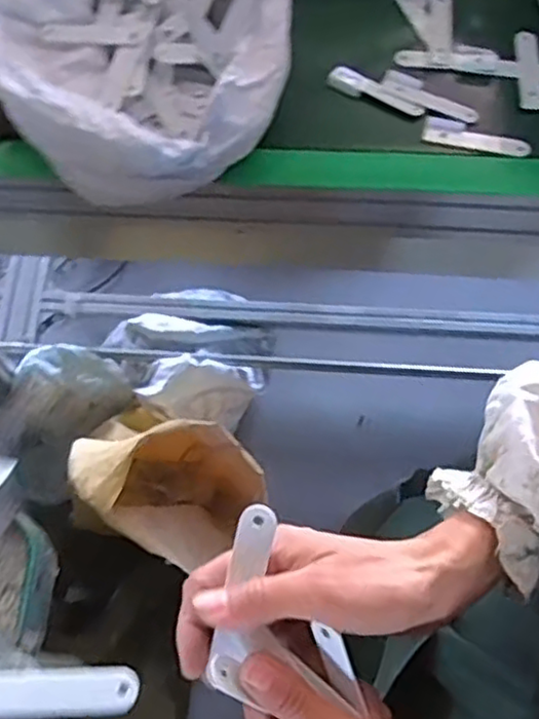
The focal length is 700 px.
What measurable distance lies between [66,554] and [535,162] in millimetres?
963

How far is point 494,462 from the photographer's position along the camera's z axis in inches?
13.36

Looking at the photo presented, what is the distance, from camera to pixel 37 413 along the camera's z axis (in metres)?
1.31

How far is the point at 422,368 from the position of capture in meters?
1.34

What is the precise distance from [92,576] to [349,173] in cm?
86.2

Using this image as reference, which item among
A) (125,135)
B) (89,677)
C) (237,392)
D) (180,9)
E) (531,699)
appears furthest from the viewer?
(237,392)

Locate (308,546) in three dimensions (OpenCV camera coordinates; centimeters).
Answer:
(1.8, 8.6, 31.8)

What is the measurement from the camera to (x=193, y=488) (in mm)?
1156

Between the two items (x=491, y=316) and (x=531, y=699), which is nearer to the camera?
(x=531, y=699)

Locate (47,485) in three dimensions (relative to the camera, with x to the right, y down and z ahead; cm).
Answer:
(-43.4, 24.7, 134.3)

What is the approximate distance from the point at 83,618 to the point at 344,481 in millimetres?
589

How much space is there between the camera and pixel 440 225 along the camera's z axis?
0.72 m

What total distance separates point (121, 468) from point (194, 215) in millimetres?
395

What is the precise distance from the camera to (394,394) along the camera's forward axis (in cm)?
139.3

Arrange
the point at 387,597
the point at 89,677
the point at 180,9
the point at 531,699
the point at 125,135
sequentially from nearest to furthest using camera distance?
the point at 387,597 < the point at 89,677 < the point at 531,699 < the point at 125,135 < the point at 180,9

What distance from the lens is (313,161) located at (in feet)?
2.25

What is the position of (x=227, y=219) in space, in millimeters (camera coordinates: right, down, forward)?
(-45, -146, 736)

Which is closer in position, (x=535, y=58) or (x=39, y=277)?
(x=535, y=58)

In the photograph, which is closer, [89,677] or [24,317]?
[89,677]

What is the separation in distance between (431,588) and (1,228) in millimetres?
698

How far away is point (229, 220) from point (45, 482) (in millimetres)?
820

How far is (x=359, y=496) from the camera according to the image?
4.775 ft

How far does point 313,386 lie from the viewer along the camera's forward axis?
1414mm
